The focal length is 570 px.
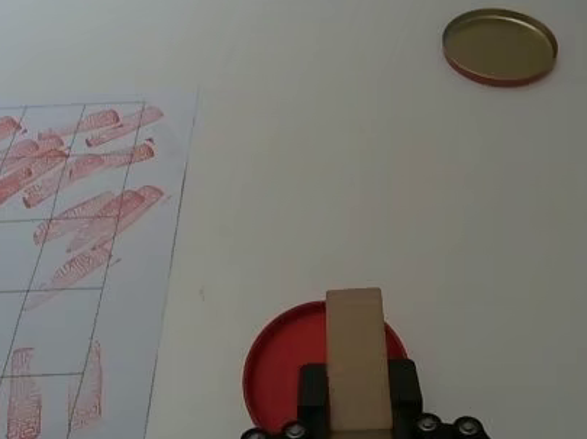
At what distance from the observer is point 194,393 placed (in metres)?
0.228

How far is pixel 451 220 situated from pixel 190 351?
0.132 m

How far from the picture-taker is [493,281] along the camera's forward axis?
0.801ft

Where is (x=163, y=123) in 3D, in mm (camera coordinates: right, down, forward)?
(-70, -52, 317)

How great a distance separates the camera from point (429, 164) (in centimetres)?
28.7

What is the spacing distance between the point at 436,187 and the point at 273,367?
4.76 inches

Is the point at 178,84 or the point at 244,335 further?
the point at 178,84

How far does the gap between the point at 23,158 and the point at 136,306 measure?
0.114 meters

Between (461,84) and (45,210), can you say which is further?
(461,84)

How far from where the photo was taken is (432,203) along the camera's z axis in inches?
10.73

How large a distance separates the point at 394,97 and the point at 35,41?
0.736 feet

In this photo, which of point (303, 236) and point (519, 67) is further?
point (519, 67)

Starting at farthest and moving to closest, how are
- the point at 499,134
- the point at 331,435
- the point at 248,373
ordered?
the point at 499,134 → the point at 248,373 → the point at 331,435

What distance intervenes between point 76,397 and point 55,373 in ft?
0.049

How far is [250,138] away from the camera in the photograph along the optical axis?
0.306 m

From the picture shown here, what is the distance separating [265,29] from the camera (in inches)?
14.06

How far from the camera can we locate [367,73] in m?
0.329

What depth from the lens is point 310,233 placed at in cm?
26.8

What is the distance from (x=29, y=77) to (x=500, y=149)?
27.1 cm

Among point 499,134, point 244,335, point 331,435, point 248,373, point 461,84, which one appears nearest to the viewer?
point 331,435

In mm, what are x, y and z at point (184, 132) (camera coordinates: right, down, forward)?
(-57, -46, 312)

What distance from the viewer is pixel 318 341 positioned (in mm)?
229

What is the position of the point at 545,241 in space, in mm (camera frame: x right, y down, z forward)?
(117, 10, 255)
